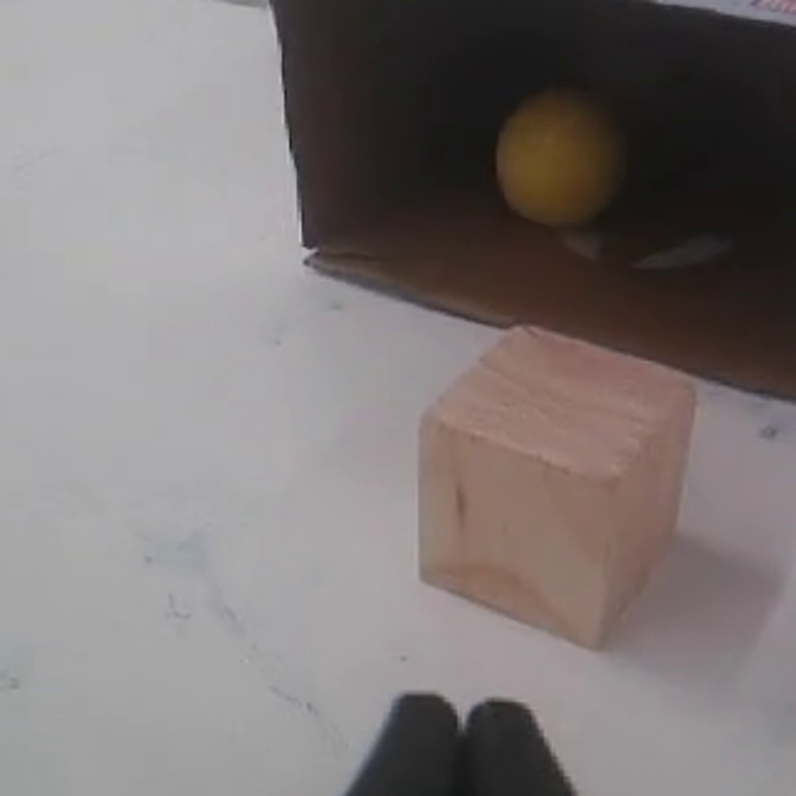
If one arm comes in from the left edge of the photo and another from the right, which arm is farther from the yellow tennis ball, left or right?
left
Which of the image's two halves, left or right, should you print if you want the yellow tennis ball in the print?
right
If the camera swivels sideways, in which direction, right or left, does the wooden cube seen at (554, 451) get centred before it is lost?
right
